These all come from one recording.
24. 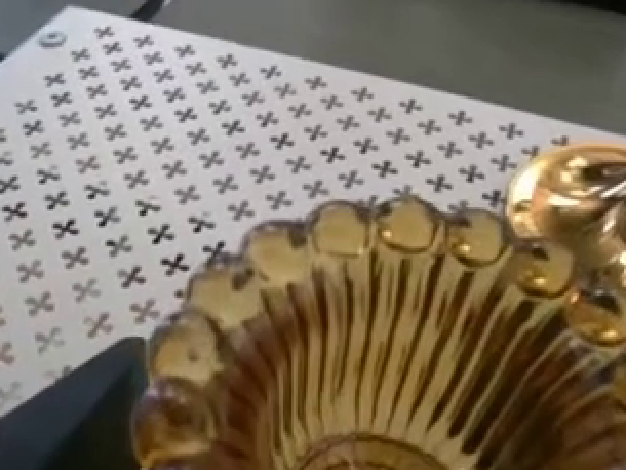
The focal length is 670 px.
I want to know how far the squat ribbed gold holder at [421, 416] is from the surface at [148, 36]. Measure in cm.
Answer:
Approximately 18.7 cm.
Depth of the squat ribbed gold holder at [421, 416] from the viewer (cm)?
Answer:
Approximately 9.4 cm.
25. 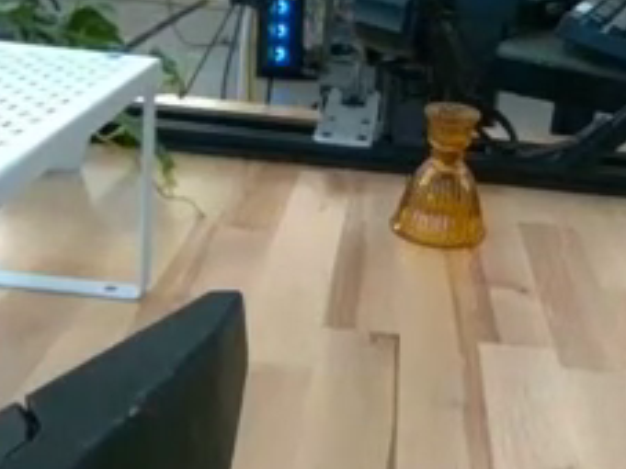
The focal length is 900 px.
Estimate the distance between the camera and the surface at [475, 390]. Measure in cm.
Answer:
Approximately 46.8 cm.
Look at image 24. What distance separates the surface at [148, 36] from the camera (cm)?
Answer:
Approximately 23.7 cm.
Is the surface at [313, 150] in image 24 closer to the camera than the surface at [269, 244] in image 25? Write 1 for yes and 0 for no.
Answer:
1
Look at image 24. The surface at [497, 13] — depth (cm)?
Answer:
Approximately 226.6 cm.
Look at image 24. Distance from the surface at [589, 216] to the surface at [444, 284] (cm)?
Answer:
Approximately 9.9 cm.
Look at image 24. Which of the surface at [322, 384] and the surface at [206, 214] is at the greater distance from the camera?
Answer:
The surface at [206, 214].
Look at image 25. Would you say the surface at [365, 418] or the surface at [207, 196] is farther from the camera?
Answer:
The surface at [207, 196].
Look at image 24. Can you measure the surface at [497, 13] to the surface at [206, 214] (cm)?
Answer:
Approximately 229.6 cm.
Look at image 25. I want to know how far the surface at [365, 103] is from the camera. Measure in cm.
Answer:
Approximately 81.8 cm.
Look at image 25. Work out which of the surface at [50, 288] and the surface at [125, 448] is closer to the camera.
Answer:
The surface at [125, 448].
